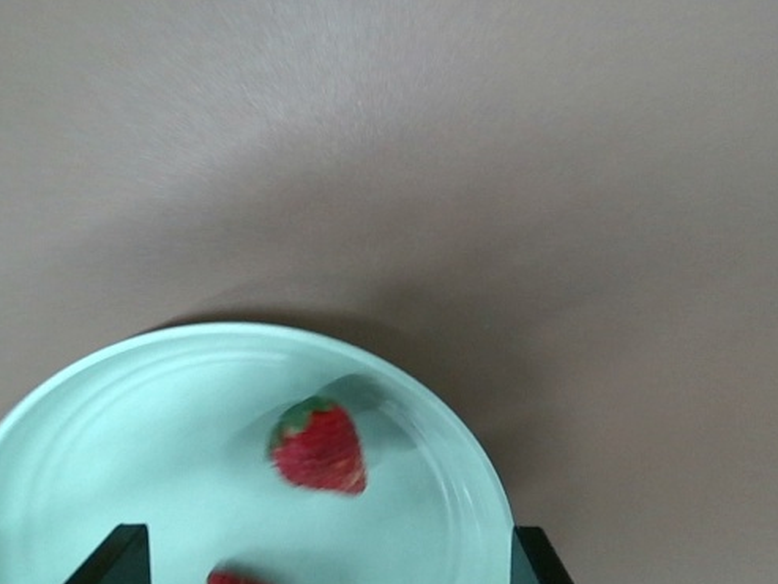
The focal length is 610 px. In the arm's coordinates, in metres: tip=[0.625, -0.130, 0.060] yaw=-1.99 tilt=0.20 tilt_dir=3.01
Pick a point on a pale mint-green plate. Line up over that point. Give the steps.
Pale mint-green plate: at (147, 434)
Where the gripper would land: (332, 455)
Gap right in the image ≈ -0.068 m
Gap up in the image ≈ 0.002 m
Image right, in the arm's axes = (cos(yaw), sin(yaw)) = (cos(-1.99), sin(-1.99)) = (-0.407, -0.913)
Image up, in the arm's axes = (-sin(yaw), cos(yaw)) = (0.913, -0.407)
Move = gap right · image right + gap up · image up = -0.068 · (-0.407, -0.913) + 0.002 · (0.913, -0.407) = (0.030, 0.061) m
Target = tip + move = (0.625, -0.130) + (0.030, 0.061) = (0.655, -0.069) m
Length of the move = √(0.030² + 0.061²) = 0.068 m
Already lined up (within 0.02 m)? 0.068 ≥ 0.02, so no
